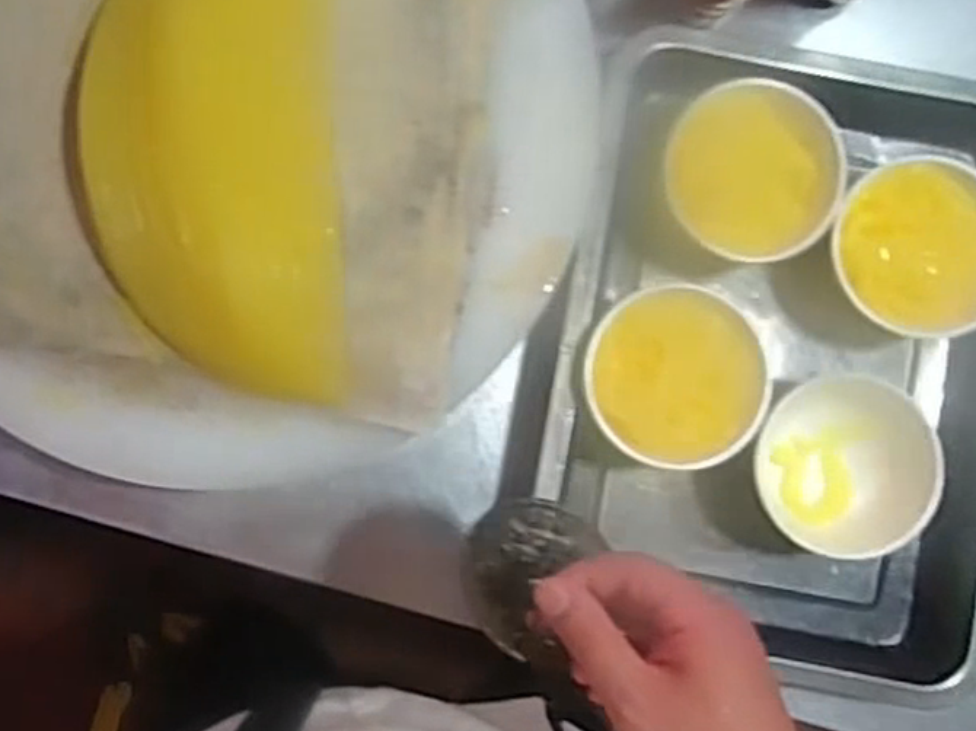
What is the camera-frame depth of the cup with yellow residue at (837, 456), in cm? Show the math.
Edge pixels: (752, 467), (945, 467)
True size across the line of sight ≈ 12.1 cm
Size in the image = 945 - 752 = 193 px
Focal length ≈ 1010 px
Distance from the camera = focal length * true size / size in the image = 1010 * 12.1 / 193 = 63.3 cm
